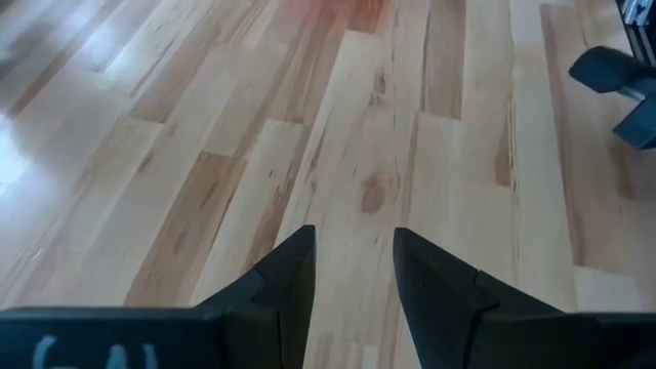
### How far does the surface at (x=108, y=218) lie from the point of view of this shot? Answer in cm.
25.5 centimeters

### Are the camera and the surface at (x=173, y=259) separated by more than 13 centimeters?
yes

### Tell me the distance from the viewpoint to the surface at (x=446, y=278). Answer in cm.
7.2 centimeters

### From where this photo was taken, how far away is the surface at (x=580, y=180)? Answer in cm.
28.3 centimeters

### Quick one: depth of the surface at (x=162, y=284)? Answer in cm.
23.2 centimeters

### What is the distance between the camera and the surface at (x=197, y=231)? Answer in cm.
25.2 centimeters

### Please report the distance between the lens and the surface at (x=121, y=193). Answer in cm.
26.6 centimeters

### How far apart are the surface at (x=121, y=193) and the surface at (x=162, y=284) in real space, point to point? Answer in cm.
8.8 centimeters

